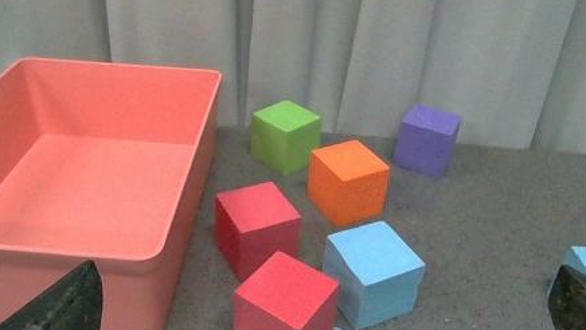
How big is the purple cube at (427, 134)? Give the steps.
True size ≈ 7.9 cm
Edges: (417, 172), (435, 109)
Apparent size = √((435 - 417)² + (172 - 109)²) = 66 px
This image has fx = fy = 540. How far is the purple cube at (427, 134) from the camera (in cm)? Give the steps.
Depth = focal length × true size / apparent size = 540 × 7.9 / 66 = 64.6 cm
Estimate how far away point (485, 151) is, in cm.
72.0
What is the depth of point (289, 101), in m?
0.72
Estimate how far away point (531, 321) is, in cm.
47.0
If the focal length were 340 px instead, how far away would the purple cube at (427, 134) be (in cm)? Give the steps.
Depth = focal length × true size / apparent size = 340 × 7.9 / 66 = 40.7 cm
